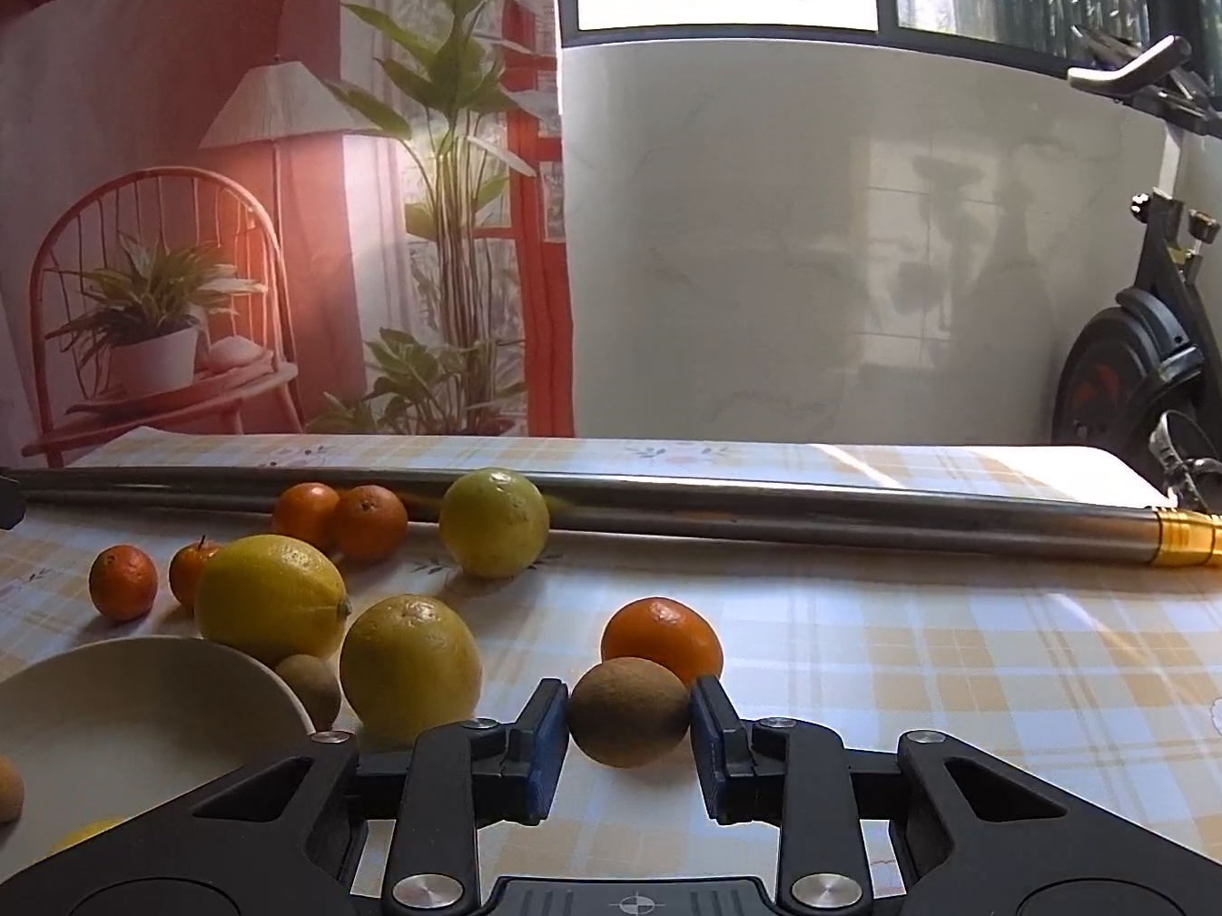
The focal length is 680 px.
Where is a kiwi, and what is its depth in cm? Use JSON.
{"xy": [626, 708], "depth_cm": 13.1}
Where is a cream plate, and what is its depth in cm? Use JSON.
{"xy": [113, 729], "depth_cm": 19.2}
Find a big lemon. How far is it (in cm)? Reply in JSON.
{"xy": [410, 663], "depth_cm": 19.2}
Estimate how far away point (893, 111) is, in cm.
107.5
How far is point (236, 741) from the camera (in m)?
0.190
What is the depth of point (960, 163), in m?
1.094
